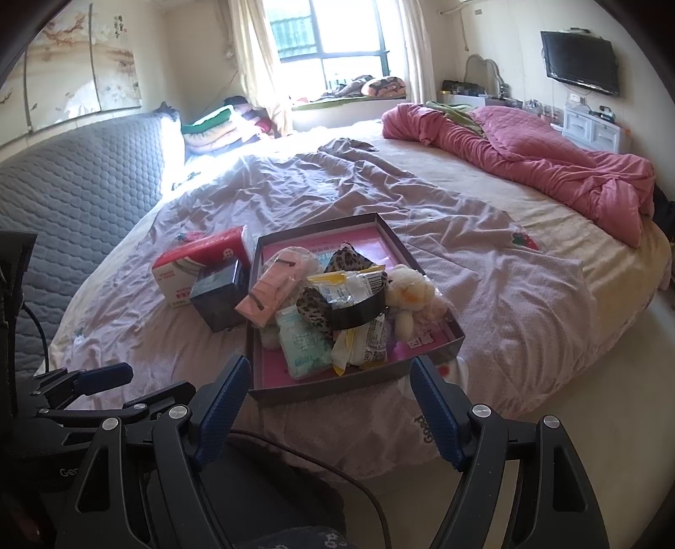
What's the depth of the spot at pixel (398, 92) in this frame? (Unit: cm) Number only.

241.0

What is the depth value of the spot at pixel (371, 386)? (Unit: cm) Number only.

25.4

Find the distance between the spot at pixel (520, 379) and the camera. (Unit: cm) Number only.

24.5

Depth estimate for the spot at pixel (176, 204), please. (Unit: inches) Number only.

29.4

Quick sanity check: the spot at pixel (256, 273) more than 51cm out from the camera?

no

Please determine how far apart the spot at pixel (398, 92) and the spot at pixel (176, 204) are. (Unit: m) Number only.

2.971

